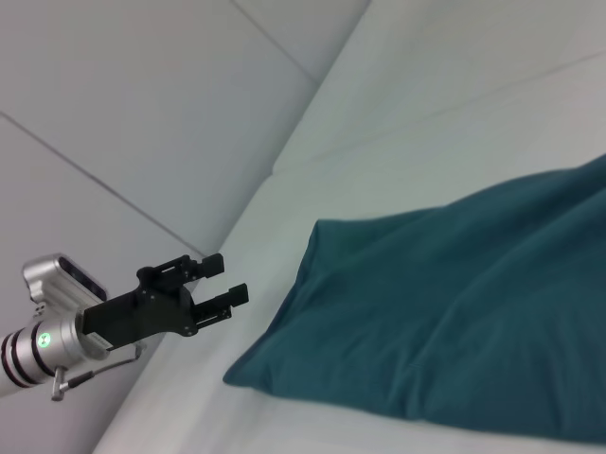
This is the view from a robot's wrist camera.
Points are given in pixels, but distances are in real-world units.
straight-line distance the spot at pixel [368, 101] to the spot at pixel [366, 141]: 10.9 cm
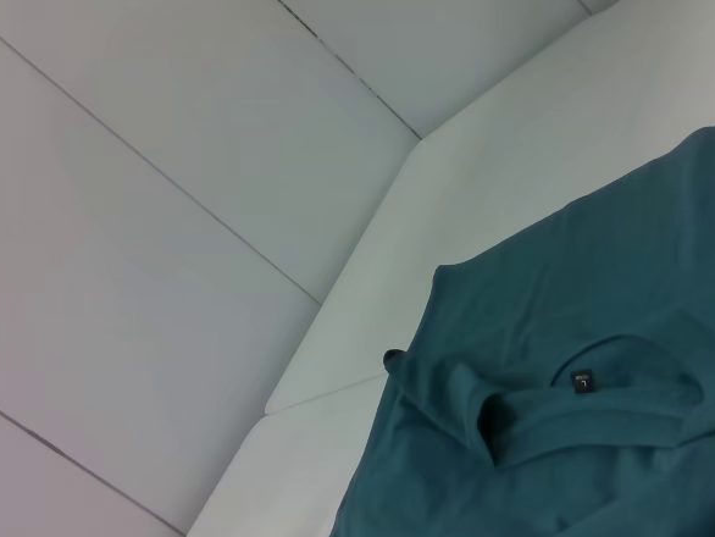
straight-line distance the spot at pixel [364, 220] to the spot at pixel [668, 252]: 76.4 cm
